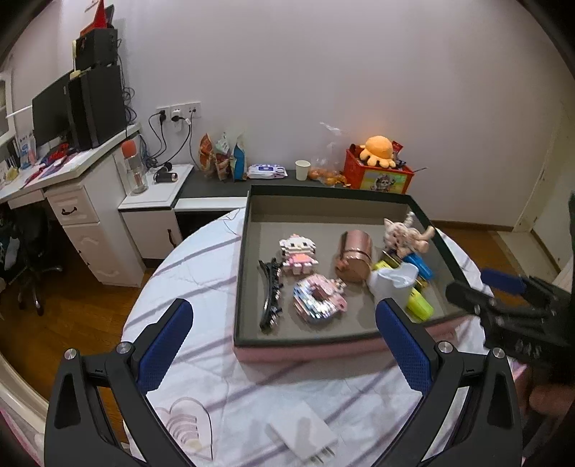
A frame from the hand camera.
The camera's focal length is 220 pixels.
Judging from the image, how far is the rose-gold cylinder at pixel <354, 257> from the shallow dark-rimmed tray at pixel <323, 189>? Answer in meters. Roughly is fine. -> 0.13 m
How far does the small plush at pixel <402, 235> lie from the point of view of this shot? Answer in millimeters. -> 270 mm
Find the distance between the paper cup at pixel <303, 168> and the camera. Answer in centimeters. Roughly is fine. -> 107 cm
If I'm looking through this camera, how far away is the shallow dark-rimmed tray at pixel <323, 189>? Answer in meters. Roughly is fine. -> 0.34 m
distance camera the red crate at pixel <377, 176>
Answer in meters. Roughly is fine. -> 0.99 m
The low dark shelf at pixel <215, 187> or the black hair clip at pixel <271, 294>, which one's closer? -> the black hair clip
